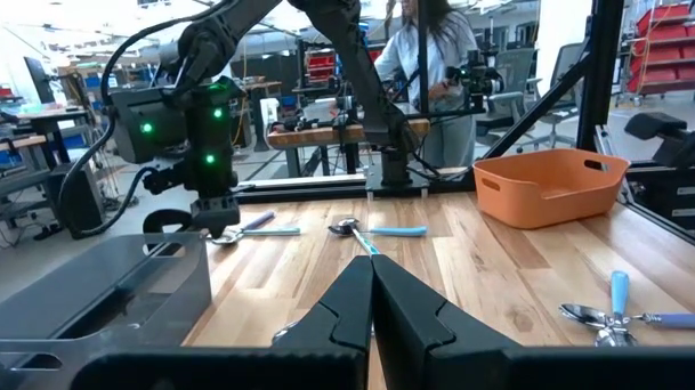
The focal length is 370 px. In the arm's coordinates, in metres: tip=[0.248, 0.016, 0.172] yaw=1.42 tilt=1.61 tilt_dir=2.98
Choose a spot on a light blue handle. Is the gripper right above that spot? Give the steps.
Light blue handle: pixel (620, 278)
Spot straight below the gripper: below the image
Error right in the image ≈ 0.272 m
Error up in the image ≈ 0.250 m
Image right, in the arm's axes = (cos(yaw), sin(yaw)) = (cos(1.42), sin(1.42)) = (0.150, 0.989)
Image up, in the arm's axes = (-sin(yaw), cos(yaw)) = (-0.989, 0.150)
Move = error right · image right + error up · image up = 0.272 · (0.150, 0.989) + 0.250 · (-0.989, 0.150) = (-0.206, 0.307) m
Target = tip + move = (0.248, 0.016) + (-0.206, 0.307) = (0.042, 0.323) m
Length of the move = √((-0.206)² + 0.307²) = 0.370 m
Lined up (within 0.02 m)? 0.370 ≥ 0.02, so no
